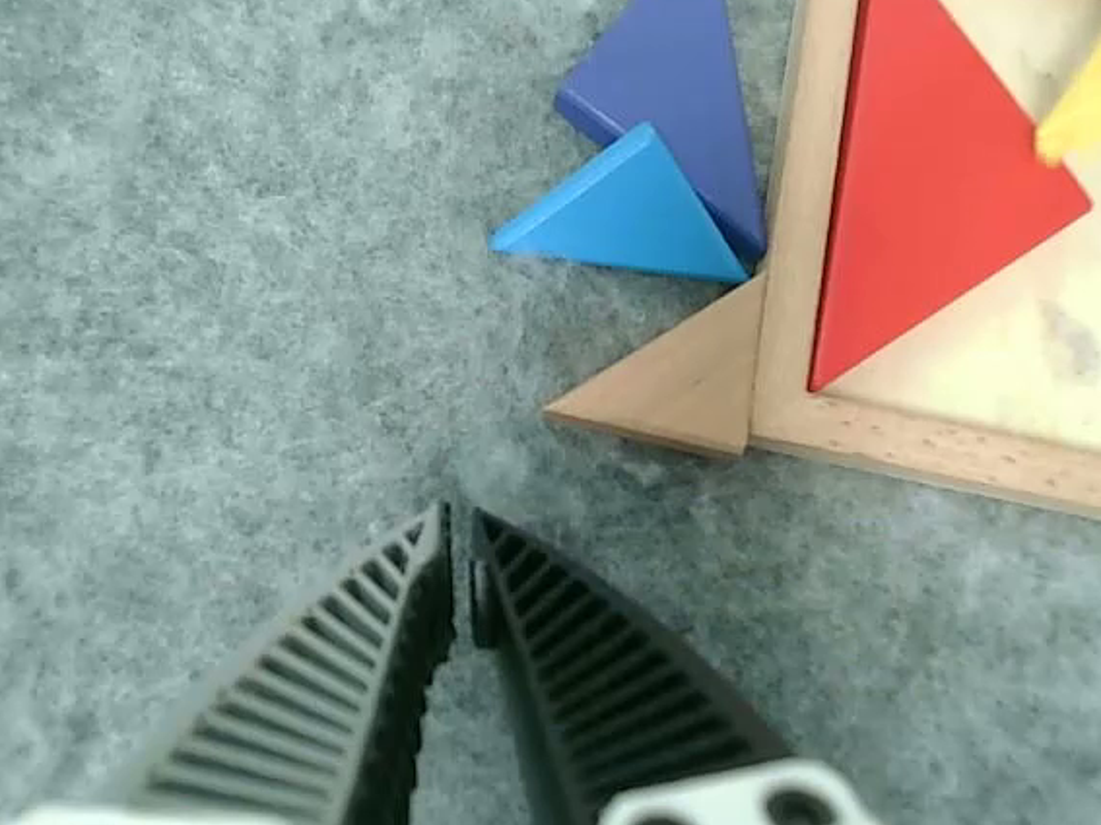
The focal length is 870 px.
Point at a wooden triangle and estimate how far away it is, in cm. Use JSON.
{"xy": [676, 389], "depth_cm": 15.2}
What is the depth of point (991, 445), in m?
0.15
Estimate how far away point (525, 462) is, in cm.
14.9
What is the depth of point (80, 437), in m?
0.14
